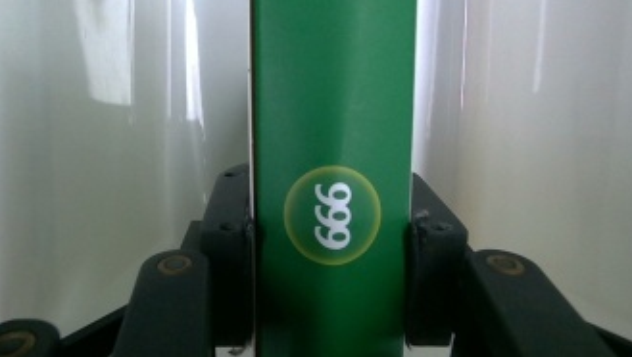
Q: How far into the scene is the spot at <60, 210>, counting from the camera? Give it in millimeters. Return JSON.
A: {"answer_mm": 204}
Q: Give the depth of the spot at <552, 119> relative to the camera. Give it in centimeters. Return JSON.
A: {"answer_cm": 23.0}
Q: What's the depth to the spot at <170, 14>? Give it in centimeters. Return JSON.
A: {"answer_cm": 20.0}
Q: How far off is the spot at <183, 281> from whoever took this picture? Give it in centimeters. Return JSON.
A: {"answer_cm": 6.7}
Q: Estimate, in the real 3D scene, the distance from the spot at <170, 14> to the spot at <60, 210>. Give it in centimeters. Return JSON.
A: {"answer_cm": 11.4}
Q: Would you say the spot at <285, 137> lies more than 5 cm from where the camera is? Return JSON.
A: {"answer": true}
